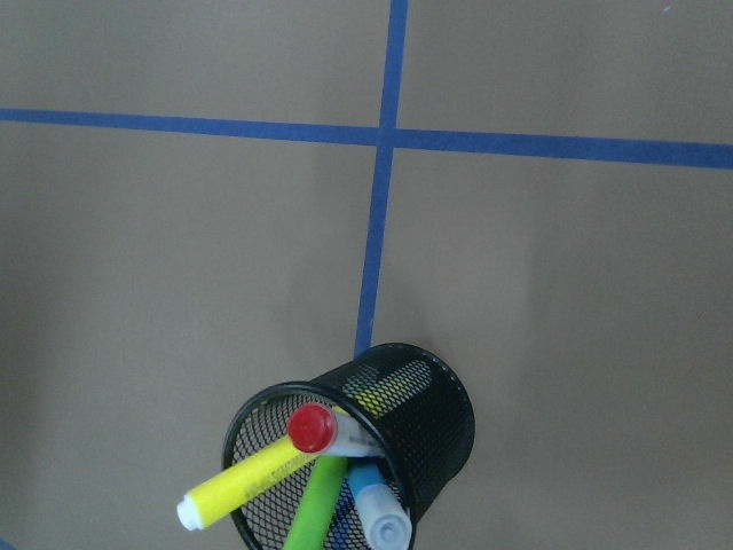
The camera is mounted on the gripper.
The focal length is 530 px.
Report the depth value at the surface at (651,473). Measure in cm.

Around 24.2 centimeters

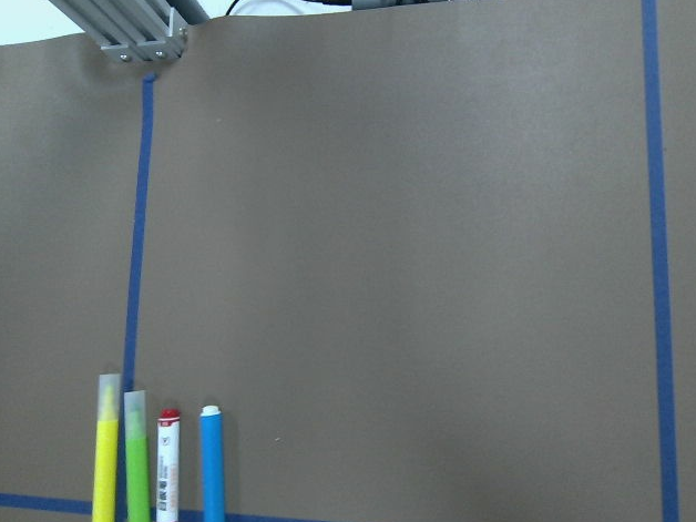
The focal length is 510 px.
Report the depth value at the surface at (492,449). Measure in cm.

Around 35.8 centimeters

